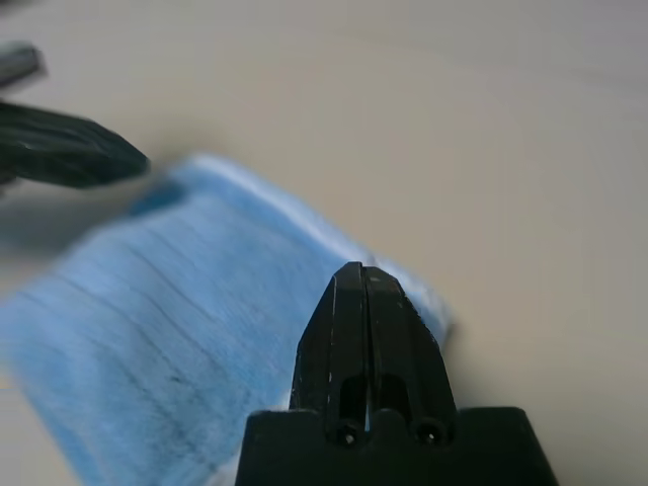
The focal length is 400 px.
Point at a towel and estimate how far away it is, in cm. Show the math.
Position in the image: (145, 348)
Endpoints: (49, 431), (341, 232)
Size in pixels = sqrt((341 - 49)^2 + (431 - 232)^2) = 353 px
True size ≈ 13.8 cm
Distance from the camera = focal length * true size / size in pixels = 400 * 13.8 / 353 = 15.6 cm
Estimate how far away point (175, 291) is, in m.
0.168
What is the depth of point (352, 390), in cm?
7.9
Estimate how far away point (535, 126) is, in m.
0.259
